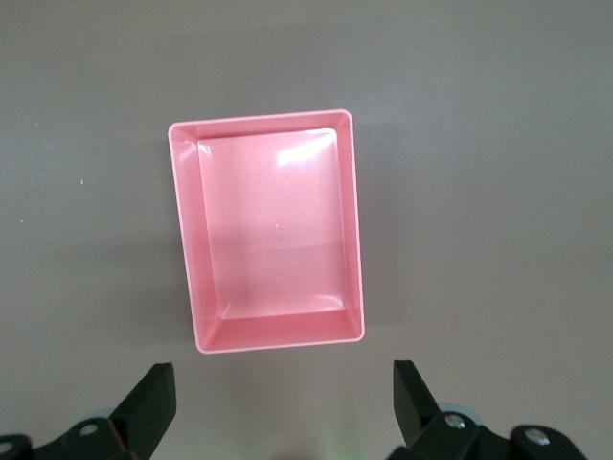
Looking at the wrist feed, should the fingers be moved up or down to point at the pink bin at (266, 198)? Up.
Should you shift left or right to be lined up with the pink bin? Left.
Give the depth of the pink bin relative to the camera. 59.4 centimeters.
